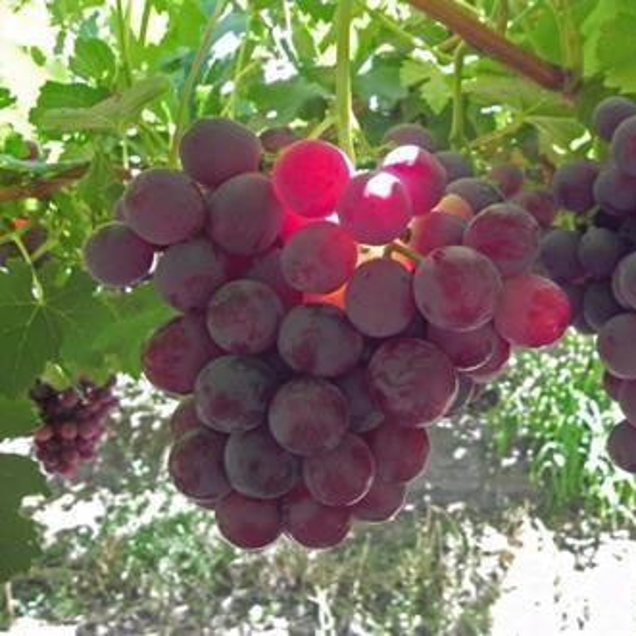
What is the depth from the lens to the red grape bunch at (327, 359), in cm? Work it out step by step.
Opposite edges: (522, 206), (220, 532)
True span across the view: about 19.3 cm
Apparent span = sqrt((522 - 220)^2 + (532 - 206)^2) = 444 px
Focal length: about 1210 px
Distance from the camera = focal length * true span / apparent span = 1210 * 19.3 / 444 = 52.6 cm
